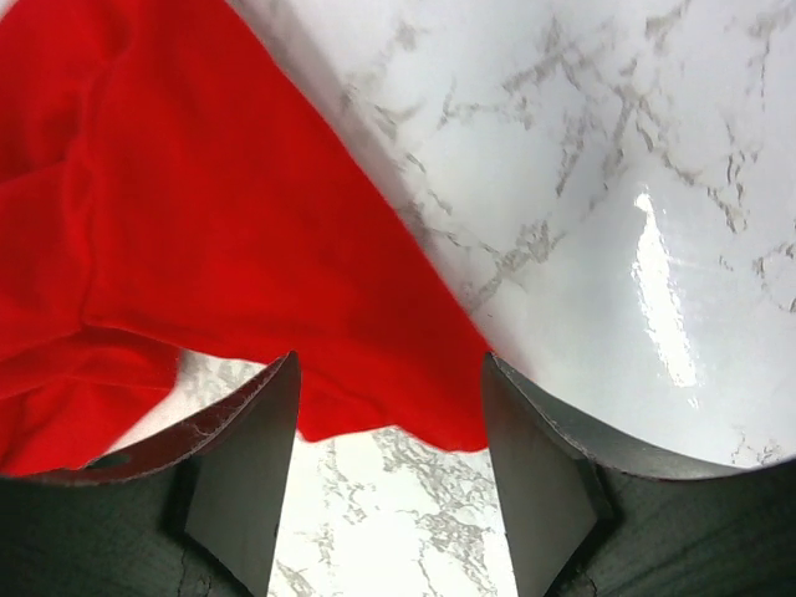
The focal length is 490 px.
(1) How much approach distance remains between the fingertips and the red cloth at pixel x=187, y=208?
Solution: 0.077 meters.
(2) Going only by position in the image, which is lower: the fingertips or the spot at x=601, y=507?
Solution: The spot at x=601, y=507.
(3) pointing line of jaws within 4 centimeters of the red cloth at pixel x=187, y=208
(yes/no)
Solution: No.
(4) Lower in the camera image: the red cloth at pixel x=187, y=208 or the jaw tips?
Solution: The jaw tips.
